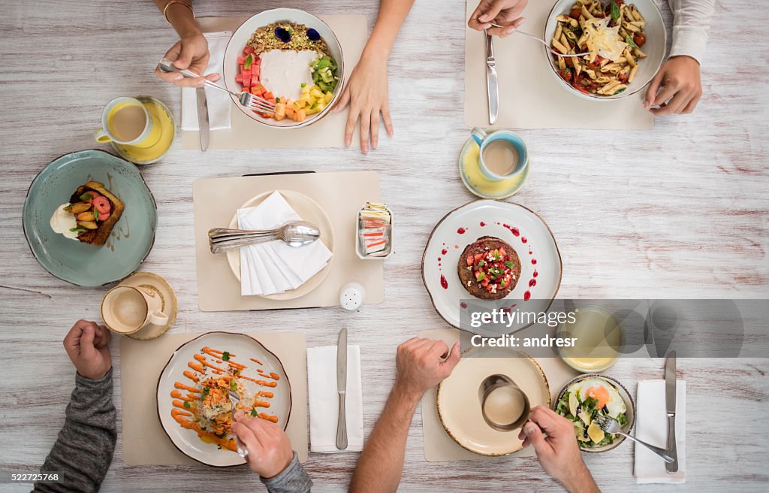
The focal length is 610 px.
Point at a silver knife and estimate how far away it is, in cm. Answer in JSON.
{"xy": [342, 388], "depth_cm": 117.0}
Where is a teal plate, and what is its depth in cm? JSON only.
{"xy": [122, 235], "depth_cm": 116.9}
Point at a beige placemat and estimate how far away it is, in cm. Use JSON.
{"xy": [318, 190], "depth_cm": 118.6}
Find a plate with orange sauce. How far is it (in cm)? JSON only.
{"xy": [210, 399], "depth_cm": 114.0}
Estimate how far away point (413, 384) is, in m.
1.130
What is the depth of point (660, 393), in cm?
119.9
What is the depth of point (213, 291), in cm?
118.3
